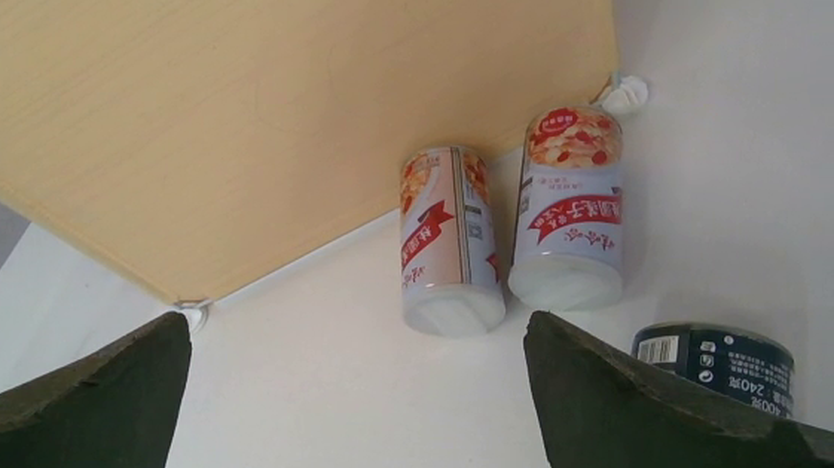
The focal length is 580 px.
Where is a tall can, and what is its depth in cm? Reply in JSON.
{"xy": [452, 296], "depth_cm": 35.4}
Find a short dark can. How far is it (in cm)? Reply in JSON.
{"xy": [739, 363], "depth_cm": 26.0}
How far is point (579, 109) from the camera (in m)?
0.377
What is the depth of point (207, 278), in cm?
48.3
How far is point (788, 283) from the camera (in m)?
0.331
